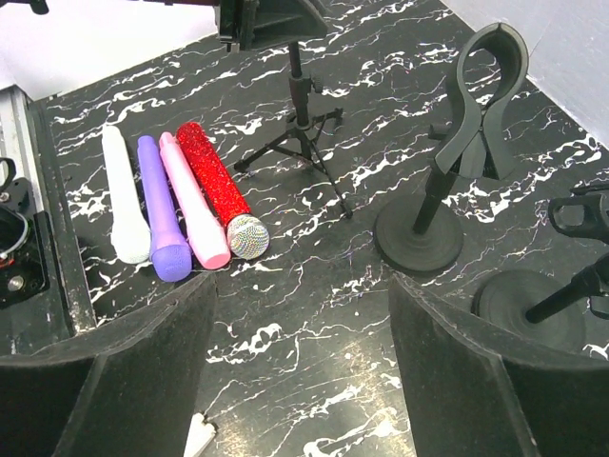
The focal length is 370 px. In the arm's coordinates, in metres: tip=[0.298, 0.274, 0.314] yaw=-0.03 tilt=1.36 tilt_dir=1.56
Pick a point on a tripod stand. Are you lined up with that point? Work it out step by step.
Tripod stand: pixel (302, 95)
Spot straight below the gripper: (323, 377)
Error right in the image ≈ -0.014 m
Error up in the image ≈ 0.270 m
Image right, in the arm's axes = (cos(yaw), sin(yaw)) = (cos(-0.03), sin(-0.03)) = (1.000, -0.030)
Image up, in the arm's axes = (-sin(yaw), cos(yaw)) = (0.030, 1.000)
Move = error right × image right + error up × image up = -0.014 × (1.000, -0.030) + 0.270 × (0.030, 1.000) = (-0.006, 0.270) m
Goal = tip + move = (0.298, 0.274) + (-0.006, 0.270) = (0.292, 0.544) m
Distance to move = √((-0.006)² + 0.270²) = 0.270 m
Lined up (within 0.02 m)? 0.270 ≥ 0.02, so no
